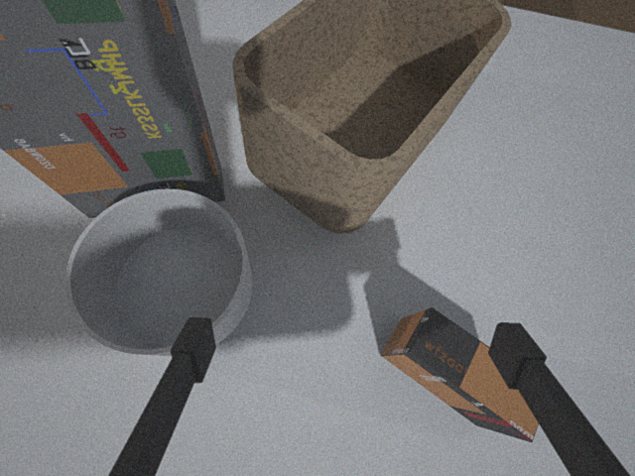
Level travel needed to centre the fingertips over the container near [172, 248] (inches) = 3.1
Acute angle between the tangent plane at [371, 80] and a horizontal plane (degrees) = 0
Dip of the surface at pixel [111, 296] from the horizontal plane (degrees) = 87
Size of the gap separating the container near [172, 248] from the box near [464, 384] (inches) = 2.8
